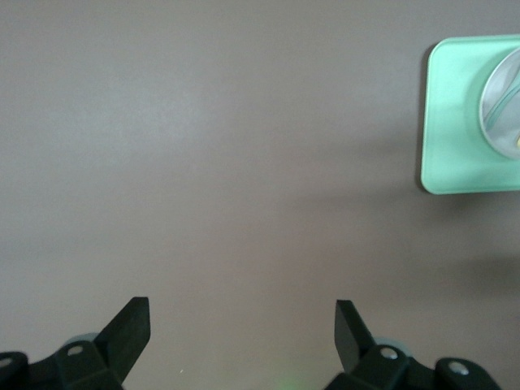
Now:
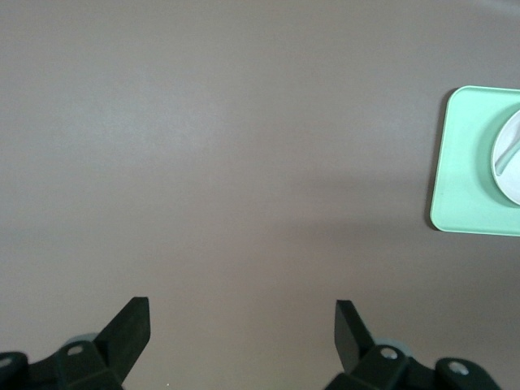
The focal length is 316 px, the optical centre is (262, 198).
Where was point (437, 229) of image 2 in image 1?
[430, 193]
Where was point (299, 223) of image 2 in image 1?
[288, 202]
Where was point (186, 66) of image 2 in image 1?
[153, 56]
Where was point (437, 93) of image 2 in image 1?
[417, 50]
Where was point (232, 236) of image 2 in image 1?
[223, 222]
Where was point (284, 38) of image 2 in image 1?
[250, 13]
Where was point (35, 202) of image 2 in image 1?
[25, 212]
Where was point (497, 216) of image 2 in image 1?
[491, 172]
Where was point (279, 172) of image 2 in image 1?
[261, 153]
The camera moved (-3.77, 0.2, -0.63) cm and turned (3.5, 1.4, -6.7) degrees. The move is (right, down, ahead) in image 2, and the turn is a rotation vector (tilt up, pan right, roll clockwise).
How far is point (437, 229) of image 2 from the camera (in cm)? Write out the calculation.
Same point in image 1: (430, 193)
Lens distortion: small
Without the rotation = (430, 193) rotated by (-3.5, -1.4, 6.7) degrees = (419, 231)
Parallax in x = 419 - 437 = -18 px
Pixels from centre = 419 - 262 = 157 px
Depth = (focal length × move right - pixels from centre × move ahead) / parallax = (316 × (-3.77) - 157 × (-0.63)) / (-18) = (-1191.32 - (-98.91)) / (-18) = -1092.41 / (-18) = 60.7 cm
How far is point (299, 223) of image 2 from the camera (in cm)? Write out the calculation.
Same point in image 1: (288, 202)
Lens distortion: small
Without the rotation = (288, 202) rotated by (-3.5, -1.4, 6.7) degrees = (279, 224)
Parallax in x = 279 - 299 = -20 px
Pixels from centre = 279 - 262 = 17 px
Depth = (focal length × move right - pixels from centre × move ahead) / parallax = (316 × (-3.77) - 17 × (-0.63)) / (-20) = (-1191.32 - (-10.71)) / (-20) = -1180.61 / (-20) = 59.0 cm
